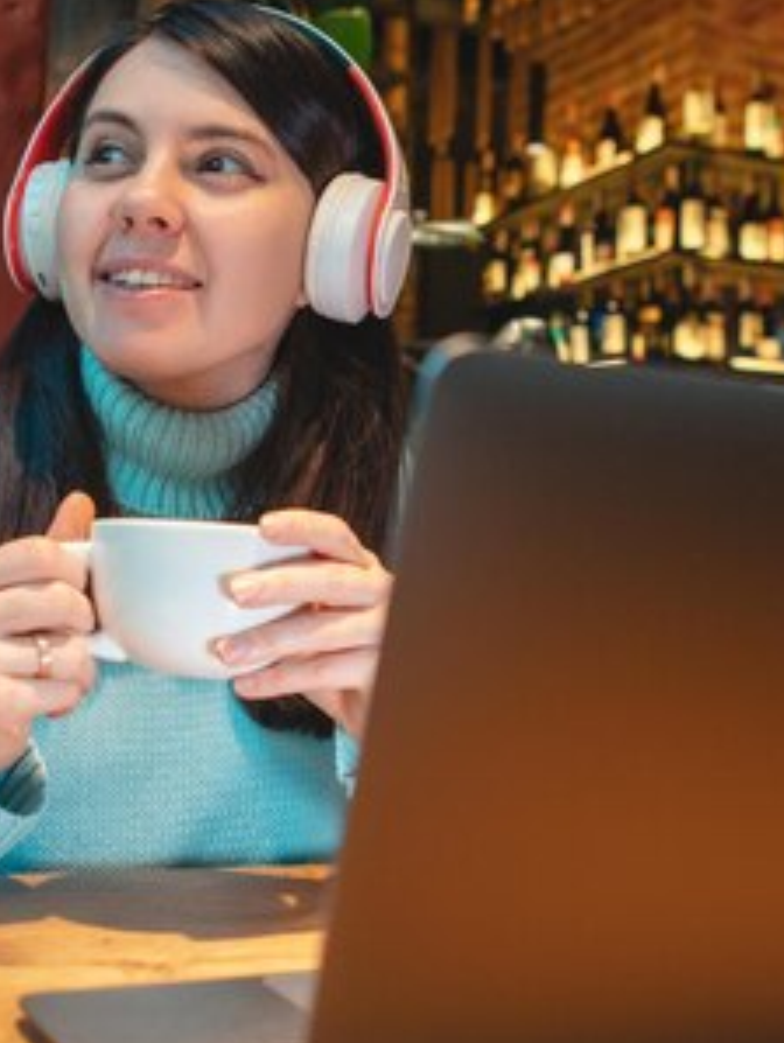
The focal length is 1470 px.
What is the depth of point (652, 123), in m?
5.352
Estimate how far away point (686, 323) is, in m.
5.109
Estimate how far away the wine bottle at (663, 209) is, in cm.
509.8
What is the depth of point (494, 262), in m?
5.951
